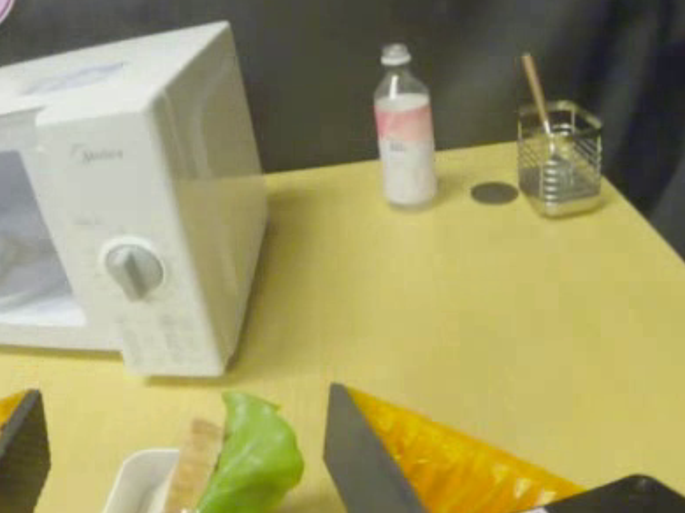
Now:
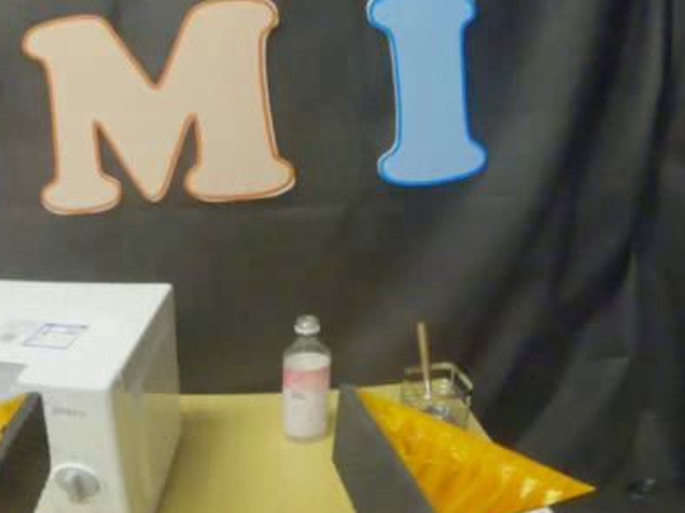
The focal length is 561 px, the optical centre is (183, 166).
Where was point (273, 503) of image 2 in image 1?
[388, 280]
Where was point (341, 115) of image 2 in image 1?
out of view
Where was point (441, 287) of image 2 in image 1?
[540, 24]
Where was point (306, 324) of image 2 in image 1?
[394, 53]
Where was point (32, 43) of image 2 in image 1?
out of view
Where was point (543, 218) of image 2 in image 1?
out of view
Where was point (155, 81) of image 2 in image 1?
out of view
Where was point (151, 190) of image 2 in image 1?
out of view
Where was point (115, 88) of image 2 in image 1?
out of view
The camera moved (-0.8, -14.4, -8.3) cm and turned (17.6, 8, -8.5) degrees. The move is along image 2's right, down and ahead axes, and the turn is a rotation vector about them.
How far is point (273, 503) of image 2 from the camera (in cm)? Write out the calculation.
Match in image 1: (388, 280)
Lens distortion: too large to triangulate
Depth ~ 49.6 cm
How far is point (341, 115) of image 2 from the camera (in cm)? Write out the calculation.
Match in image 1: out of view, so can't triangulate
Depth ~ 72.6 cm
